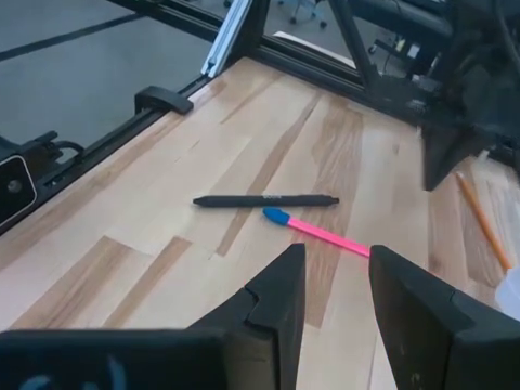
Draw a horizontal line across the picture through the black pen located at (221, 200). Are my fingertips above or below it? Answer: Below
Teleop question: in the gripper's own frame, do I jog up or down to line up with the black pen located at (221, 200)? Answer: Down
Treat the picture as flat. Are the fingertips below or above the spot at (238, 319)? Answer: Above
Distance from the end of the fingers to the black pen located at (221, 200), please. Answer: Around 0.225 metres
